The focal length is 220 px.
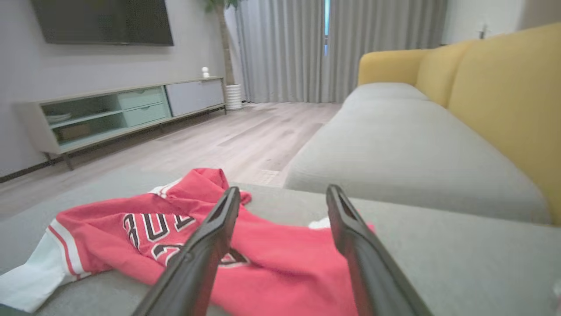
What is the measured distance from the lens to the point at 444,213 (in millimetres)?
314

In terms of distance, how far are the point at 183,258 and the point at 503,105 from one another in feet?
3.17

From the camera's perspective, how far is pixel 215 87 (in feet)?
9.04

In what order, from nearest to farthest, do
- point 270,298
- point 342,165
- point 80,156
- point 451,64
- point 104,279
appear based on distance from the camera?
point 270,298
point 104,279
point 342,165
point 451,64
point 80,156

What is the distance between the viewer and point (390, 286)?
62 mm

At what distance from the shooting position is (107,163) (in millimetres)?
1623

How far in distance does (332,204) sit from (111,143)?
2.64m

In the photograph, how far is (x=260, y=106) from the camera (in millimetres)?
3469

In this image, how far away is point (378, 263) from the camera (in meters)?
0.07

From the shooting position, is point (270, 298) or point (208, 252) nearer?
point (208, 252)

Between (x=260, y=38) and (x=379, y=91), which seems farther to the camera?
(x=260, y=38)

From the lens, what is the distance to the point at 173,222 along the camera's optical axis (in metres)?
0.28

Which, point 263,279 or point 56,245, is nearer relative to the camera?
point 263,279

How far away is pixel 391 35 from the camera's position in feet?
9.25

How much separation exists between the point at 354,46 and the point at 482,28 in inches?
68.76

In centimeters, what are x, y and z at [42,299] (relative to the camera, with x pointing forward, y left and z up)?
(20.4, 24.3, -12.6)

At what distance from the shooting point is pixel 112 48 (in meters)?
1.92

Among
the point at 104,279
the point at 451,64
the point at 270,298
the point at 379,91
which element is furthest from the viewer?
the point at 379,91

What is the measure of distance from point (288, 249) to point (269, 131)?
78.29 inches

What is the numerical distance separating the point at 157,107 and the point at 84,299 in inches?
88.82

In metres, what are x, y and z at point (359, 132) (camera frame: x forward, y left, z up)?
(0.697, -0.255, 0.140)

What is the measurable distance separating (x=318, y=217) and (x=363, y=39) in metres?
3.47

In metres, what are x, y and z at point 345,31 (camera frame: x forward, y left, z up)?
(2.993, -0.908, 2.028)
